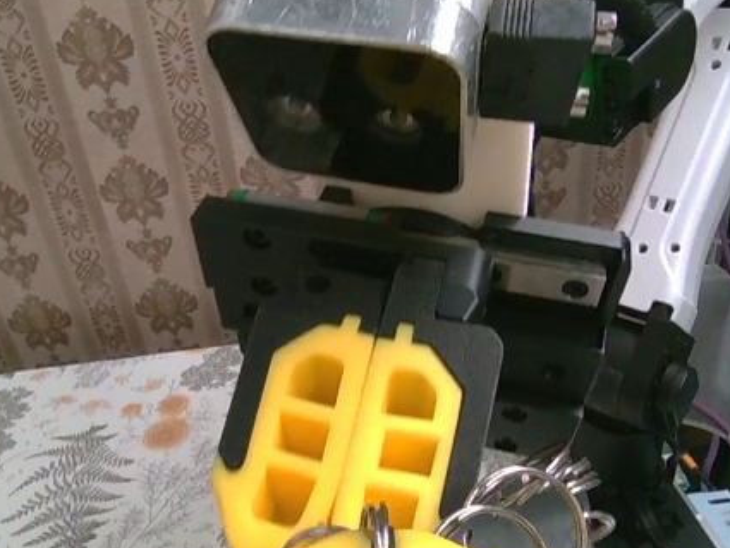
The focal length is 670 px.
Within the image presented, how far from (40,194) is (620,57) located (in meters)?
0.600

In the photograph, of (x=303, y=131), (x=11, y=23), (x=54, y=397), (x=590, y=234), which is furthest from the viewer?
(x=54, y=397)

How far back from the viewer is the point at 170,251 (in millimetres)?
710

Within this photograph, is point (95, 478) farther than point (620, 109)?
Yes

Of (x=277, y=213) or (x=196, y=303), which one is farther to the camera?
(x=196, y=303)

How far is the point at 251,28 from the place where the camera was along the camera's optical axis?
4.06 inches

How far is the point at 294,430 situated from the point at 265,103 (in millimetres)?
62

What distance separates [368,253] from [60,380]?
2.014 feet

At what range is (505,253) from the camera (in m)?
0.155

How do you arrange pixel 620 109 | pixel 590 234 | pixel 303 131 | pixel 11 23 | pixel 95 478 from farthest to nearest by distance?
pixel 11 23 → pixel 95 478 → pixel 620 109 → pixel 590 234 → pixel 303 131

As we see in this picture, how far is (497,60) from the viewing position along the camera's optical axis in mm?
105

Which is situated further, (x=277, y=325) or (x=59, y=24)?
(x=59, y=24)

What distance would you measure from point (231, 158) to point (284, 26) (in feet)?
1.928

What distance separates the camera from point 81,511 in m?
0.506

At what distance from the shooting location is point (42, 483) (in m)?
0.539

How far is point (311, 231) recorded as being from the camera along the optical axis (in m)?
0.152

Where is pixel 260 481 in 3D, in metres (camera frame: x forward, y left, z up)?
(0.125, 0.020, -0.040)

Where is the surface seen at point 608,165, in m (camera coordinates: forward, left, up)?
(0.716, -0.259, 0.114)

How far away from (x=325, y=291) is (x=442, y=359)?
0.034 m

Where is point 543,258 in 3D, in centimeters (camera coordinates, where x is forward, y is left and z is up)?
(15.3, -4.1, 0.3)

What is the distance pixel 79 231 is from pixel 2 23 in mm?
200

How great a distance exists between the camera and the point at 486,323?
165mm

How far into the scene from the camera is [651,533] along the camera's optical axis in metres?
0.420
